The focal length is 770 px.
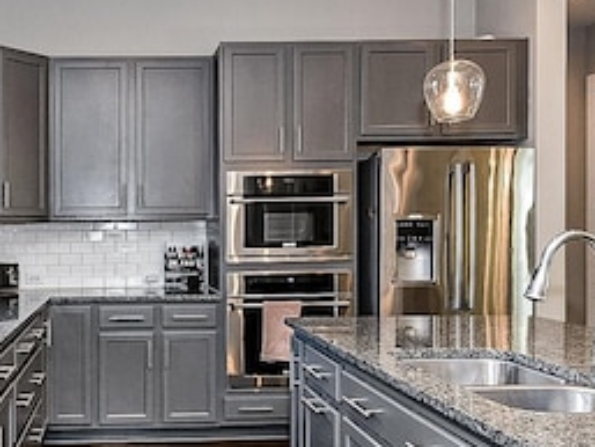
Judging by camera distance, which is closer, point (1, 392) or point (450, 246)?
point (1, 392)

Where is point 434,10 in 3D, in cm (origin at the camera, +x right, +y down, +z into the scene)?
(85, -140, 542)

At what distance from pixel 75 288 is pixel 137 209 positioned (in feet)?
2.23

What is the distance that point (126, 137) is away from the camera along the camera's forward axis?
468 centimetres

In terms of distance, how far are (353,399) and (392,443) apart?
345 mm

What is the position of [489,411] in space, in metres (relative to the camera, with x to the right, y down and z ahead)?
(0.39, 0.40, 1.73)

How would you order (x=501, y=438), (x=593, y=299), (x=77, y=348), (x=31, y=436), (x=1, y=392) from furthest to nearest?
(x=593, y=299), (x=77, y=348), (x=31, y=436), (x=1, y=392), (x=501, y=438)

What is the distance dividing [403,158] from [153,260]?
1692mm

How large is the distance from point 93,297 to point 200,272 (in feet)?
2.59

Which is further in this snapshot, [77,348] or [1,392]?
[77,348]

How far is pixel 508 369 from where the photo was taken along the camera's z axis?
8.48ft

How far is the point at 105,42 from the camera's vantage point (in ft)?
16.2

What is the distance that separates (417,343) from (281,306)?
6.34ft

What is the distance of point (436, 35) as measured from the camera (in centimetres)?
544

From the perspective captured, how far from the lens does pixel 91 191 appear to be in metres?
4.63

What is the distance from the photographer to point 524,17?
4.91 m

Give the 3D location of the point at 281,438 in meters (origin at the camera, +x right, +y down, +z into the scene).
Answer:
(-0.12, 1.30, 4.67)

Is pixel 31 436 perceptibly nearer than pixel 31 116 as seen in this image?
Yes

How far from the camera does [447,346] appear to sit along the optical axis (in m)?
2.67

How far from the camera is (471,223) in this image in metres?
4.65

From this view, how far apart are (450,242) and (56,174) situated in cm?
234

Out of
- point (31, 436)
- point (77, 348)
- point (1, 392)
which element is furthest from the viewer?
point (77, 348)

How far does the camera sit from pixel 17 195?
422 cm
